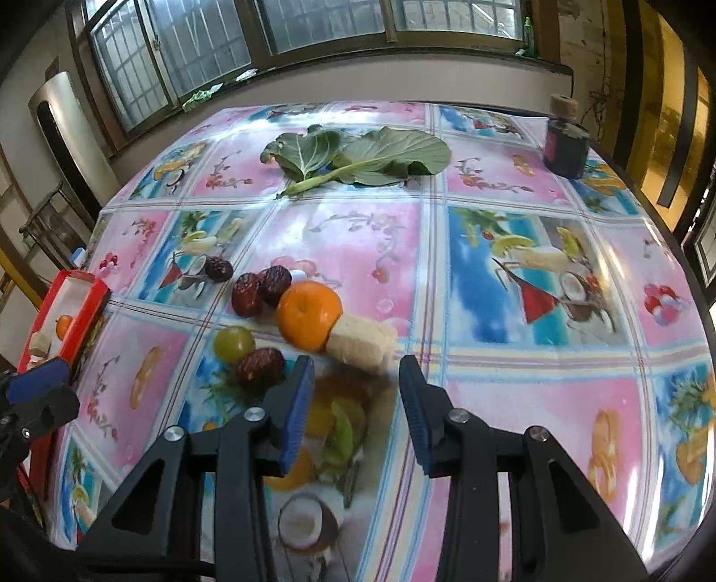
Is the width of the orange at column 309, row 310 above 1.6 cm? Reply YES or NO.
YES
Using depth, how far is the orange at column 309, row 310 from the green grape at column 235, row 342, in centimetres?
about 5.0 cm
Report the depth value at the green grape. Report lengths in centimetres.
about 14.1 cm
